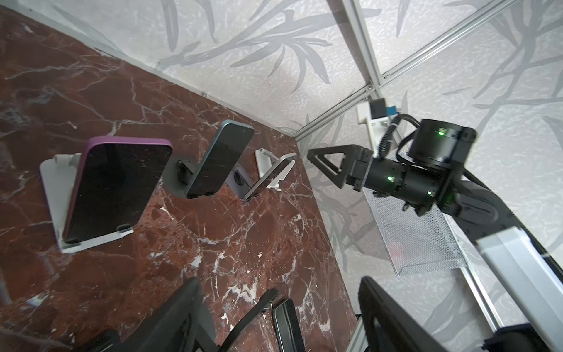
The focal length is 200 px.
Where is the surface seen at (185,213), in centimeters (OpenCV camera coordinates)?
(-17.0, 6.3, 35.3)

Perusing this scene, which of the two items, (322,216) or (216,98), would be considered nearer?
(216,98)

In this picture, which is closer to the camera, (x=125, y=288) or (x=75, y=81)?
(x=125, y=288)

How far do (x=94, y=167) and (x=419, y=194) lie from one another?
1.330 feet

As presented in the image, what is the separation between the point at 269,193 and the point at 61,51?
0.467 m

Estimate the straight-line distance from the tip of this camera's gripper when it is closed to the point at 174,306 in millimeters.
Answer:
44

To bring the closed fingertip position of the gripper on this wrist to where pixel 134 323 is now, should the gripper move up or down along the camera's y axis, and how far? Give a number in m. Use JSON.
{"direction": "down", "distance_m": 0.122}

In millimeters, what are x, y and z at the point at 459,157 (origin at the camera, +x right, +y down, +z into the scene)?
(260, -24, 286)

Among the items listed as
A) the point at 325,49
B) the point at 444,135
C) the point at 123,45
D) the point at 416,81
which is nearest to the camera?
the point at 444,135

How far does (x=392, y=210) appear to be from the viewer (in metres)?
0.629

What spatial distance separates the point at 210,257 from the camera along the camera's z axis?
357mm

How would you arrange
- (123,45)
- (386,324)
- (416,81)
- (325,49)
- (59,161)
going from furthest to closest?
(416,81), (325,49), (123,45), (59,161), (386,324)

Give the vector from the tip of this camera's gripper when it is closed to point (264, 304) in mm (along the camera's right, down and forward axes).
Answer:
(-16, 72, 107)

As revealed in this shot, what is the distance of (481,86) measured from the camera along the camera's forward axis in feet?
1.980

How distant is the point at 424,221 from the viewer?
601 millimetres

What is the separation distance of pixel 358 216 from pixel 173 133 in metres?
0.686

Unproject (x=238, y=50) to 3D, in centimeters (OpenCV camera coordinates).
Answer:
(-10.2, -28.3, 47.8)

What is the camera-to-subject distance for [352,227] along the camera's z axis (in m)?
0.785

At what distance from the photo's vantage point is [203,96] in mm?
515

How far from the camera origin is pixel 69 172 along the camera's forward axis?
24.6 cm

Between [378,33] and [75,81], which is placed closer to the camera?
[75,81]

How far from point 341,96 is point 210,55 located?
0.518m

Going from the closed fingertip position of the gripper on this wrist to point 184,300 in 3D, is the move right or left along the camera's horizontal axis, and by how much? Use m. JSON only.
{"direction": "left", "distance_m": 0.038}

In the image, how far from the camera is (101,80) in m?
0.328

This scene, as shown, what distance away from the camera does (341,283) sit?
0.713 meters

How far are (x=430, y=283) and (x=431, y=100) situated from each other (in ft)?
1.863

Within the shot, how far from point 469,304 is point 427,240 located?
22.0 cm
